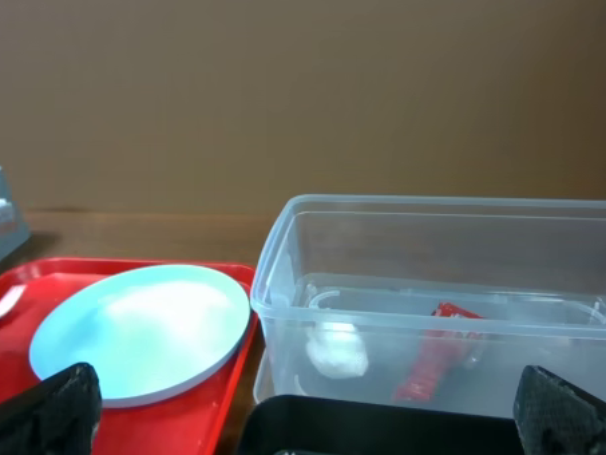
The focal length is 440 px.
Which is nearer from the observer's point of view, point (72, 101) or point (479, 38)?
point (479, 38)

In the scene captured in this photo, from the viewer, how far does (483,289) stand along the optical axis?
1.413 ft

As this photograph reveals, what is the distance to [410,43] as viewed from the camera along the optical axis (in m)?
0.51

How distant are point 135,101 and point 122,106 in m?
0.02

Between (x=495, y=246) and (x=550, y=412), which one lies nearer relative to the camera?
(x=550, y=412)

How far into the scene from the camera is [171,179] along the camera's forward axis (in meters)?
0.62

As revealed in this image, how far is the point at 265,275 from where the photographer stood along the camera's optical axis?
0.979 feet

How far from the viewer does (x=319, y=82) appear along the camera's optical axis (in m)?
0.54

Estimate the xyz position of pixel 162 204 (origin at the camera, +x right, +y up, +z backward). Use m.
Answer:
(-0.208, 0.035, -0.645)

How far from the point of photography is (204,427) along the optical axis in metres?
0.30

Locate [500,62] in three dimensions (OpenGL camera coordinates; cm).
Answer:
(23.2, 19.4, -50.2)

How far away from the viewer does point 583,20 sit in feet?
1.55

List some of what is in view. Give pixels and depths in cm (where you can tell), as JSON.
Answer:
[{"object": "clear tub", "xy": [471, 254]}, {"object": "pale blue plate", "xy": [138, 336], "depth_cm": 38.8}, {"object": "red wrapper", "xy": [439, 348], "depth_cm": 25.8}]

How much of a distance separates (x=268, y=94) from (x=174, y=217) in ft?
0.74

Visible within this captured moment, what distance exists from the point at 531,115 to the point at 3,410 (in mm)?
584

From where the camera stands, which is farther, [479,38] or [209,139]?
[209,139]

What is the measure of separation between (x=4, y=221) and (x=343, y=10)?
16.26 inches

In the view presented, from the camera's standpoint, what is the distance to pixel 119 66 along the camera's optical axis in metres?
0.56
